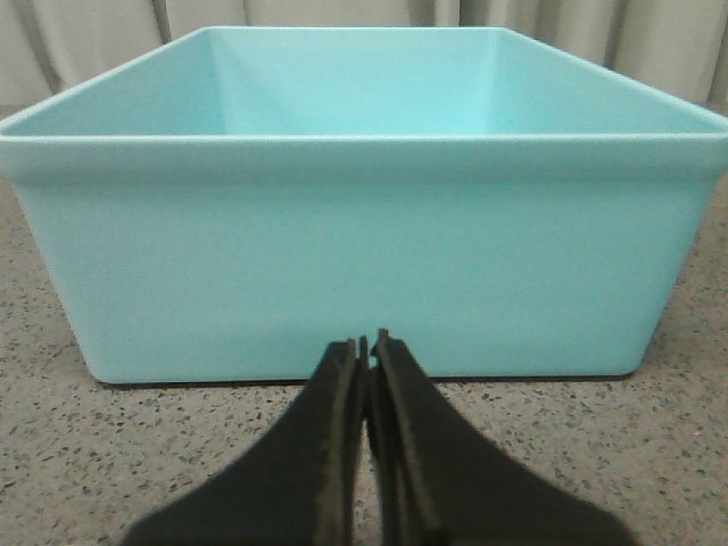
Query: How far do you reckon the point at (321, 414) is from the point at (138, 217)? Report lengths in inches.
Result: Straight line: 4.7 in.
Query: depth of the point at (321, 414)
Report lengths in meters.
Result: 0.086 m, roughly.
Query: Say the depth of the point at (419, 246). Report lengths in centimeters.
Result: That's 18.8 cm.
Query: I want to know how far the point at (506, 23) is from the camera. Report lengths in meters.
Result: Looks like 0.643 m.
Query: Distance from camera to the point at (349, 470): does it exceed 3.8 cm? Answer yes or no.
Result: yes
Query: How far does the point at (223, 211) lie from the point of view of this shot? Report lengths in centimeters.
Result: The depth is 17.8 cm.
